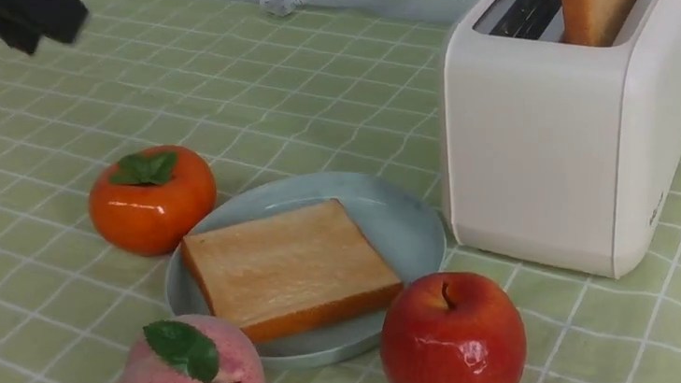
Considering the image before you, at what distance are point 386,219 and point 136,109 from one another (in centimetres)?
33.6

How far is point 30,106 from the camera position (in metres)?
0.879

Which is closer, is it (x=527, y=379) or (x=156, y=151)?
(x=527, y=379)

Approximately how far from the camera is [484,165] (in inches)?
19.55

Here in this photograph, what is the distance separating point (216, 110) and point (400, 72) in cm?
17.6

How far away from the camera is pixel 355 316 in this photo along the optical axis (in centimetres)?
52.4

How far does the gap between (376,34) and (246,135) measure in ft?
0.699

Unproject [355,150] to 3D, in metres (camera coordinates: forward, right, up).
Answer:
(0.704, 0.012, 0.034)

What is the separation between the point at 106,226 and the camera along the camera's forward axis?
2.005 feet

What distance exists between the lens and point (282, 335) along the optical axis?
51.3cm

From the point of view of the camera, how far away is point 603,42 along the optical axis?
0.486m

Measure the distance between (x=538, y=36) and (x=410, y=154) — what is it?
21.0 centimetres

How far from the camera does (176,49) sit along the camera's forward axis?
3.065 ft

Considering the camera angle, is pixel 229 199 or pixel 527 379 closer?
pixel 527 379

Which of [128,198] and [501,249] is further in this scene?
[128,198]

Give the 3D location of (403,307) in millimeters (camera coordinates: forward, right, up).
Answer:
(447, 33, -61)

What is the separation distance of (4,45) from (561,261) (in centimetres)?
75.7

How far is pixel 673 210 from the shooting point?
22.77 inches

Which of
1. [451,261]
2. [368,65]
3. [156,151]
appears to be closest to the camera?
[451,261]

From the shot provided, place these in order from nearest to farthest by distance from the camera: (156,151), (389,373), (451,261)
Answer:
(389,373)
(451,261)
(156,151)

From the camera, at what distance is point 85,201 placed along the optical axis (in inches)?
28.09

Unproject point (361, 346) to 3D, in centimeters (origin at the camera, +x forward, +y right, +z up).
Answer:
(50.6, 1.3, -9.2)

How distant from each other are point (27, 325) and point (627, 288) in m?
0.396
